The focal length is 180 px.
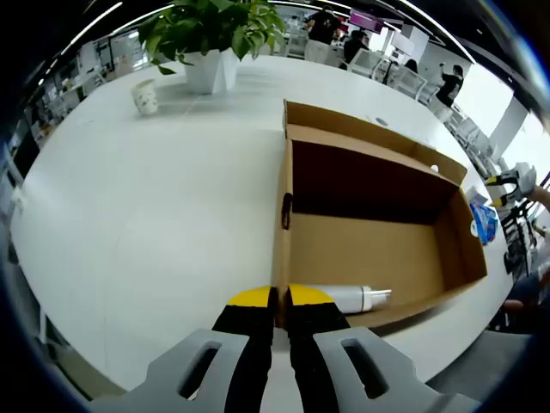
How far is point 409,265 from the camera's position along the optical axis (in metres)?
0.201

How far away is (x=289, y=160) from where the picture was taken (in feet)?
0.474

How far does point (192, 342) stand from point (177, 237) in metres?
0.164

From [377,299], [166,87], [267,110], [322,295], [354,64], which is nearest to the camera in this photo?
[322,295]

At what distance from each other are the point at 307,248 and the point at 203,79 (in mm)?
446

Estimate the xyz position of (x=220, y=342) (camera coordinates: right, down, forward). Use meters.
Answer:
(-0.024, 0.054, 0.054)

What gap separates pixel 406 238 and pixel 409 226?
0.026m

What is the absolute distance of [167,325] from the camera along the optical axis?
13.4 cm

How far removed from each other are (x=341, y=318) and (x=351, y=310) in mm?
99

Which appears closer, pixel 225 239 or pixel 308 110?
pixel 225 239

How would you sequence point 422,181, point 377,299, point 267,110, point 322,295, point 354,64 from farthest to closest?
point 354,64, point 267,110, point 422,181, point 377,299, point 322,295

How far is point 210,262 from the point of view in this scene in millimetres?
181

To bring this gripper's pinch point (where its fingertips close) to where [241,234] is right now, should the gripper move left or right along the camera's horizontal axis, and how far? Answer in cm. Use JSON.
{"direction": "left", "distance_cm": 4.2}

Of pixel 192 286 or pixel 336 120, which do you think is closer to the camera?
pixel 192 286

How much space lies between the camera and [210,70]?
32.2 cm

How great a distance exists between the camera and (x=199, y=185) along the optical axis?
23.2cm

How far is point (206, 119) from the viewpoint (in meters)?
0.318

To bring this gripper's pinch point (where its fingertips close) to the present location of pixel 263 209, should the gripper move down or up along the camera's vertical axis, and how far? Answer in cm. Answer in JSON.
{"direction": "up", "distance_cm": 4.6}

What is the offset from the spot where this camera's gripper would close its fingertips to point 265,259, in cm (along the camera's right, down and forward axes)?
(-1.4, 0.8, 6.8)

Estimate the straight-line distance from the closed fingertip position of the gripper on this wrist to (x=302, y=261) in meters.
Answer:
0.070

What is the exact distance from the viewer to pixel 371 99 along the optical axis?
52.1 cm

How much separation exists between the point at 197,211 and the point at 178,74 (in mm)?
664

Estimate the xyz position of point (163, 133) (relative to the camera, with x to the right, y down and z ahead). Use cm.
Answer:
(-23.1, -14.2, 28.5)

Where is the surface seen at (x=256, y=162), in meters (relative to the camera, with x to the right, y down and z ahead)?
(-0.037, -0.065, 0.266)

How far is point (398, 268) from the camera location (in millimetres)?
196

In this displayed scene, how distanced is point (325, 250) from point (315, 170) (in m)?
0.091
